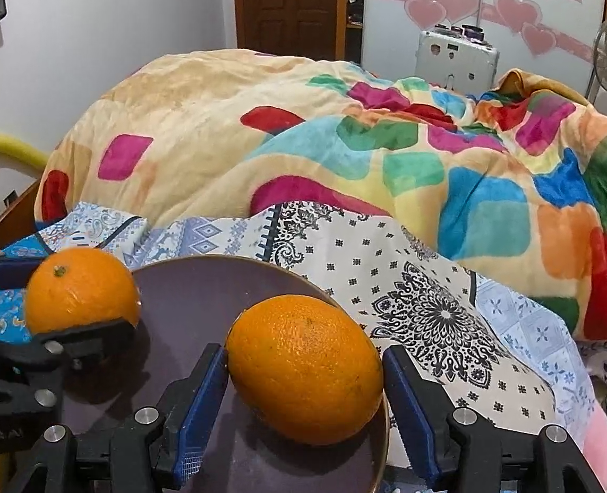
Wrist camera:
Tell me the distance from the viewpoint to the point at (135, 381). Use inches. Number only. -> 5.9
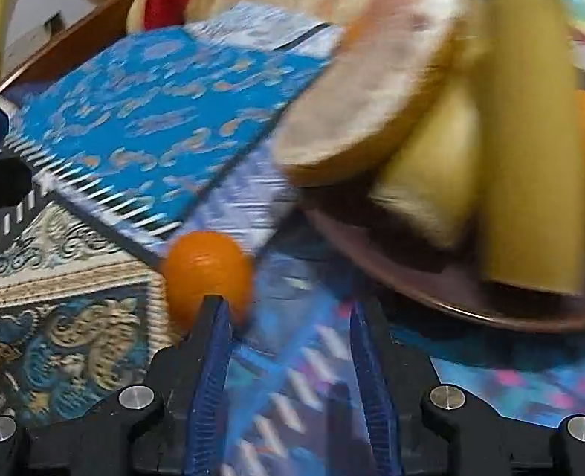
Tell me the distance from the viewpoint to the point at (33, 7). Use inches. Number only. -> 40.1
